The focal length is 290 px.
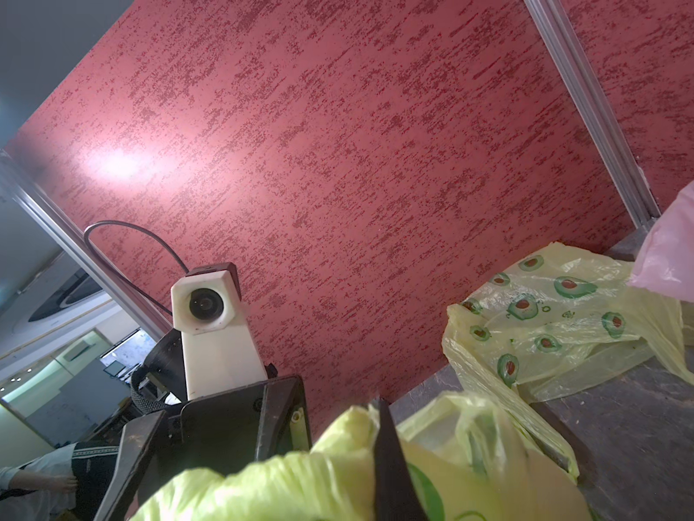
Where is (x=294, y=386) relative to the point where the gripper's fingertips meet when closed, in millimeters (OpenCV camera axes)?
(-38, 23, 89)

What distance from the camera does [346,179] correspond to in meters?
0.62

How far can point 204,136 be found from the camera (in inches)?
24.17

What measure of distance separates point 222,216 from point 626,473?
0.76 metres

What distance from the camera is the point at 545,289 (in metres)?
0.56

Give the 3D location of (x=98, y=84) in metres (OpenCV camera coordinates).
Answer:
(-0.487, -0.323, 0.597)

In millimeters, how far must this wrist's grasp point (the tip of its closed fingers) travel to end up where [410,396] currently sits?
644

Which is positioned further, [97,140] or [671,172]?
[97,140]

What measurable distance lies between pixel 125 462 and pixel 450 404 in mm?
151

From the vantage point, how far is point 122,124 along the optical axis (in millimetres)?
615

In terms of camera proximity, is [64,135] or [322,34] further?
[64,135]

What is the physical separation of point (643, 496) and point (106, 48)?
1.04 meters

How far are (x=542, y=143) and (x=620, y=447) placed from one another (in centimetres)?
51.5

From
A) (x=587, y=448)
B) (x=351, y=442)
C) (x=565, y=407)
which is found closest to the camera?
(x=351, y=442)

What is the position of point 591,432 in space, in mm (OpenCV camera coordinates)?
(333, 217, 382)

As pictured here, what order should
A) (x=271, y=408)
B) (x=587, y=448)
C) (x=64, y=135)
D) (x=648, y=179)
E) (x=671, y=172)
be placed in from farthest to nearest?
(x=64, y=135) → (x=648, y=179) → (x=671, y=172) → (x=587, y=448) → (x=271, y=408)

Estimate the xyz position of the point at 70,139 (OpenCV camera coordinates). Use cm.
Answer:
(-56.5, -23.1, 62.6)

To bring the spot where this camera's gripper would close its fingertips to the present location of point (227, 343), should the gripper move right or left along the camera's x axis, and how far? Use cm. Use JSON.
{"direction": "left", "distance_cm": 8.4}

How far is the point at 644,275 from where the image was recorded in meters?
0.33

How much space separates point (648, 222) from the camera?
0.57 m

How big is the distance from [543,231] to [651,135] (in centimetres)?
23.5

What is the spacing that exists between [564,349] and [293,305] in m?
0.54

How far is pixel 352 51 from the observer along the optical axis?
56.3cm

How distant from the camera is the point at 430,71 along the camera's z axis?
0.57 meters

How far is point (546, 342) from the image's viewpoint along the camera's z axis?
0.49m

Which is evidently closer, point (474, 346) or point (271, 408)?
point (271, 408)

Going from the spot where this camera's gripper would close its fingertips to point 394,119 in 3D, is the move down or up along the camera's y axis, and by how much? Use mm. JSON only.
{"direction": "up", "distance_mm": 319}
